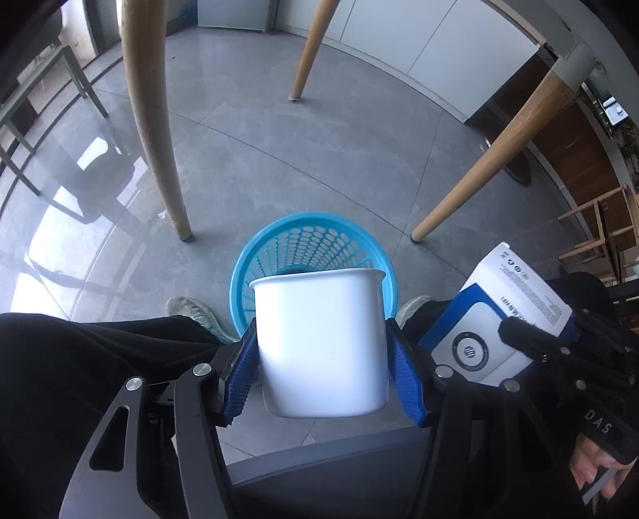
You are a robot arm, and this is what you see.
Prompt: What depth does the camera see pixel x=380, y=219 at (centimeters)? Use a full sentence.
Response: In camera coordinates, pixel x=380, y=219 has a depth of 73.2 cm.

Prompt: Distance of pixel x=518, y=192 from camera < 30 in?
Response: no

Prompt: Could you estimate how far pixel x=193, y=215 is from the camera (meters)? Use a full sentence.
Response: From where the picture was taken, pixel x=193, y=215 is about 0.602 m away.

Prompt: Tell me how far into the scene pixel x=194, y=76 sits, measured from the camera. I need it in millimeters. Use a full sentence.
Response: The z-distance from the camera to pixel x=194, y=76 is 715 mm.

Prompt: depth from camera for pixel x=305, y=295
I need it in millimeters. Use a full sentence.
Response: Looking through the camera, pixel x=305, y=295 is about 92 mm away.

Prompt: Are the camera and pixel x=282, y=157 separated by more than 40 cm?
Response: yes

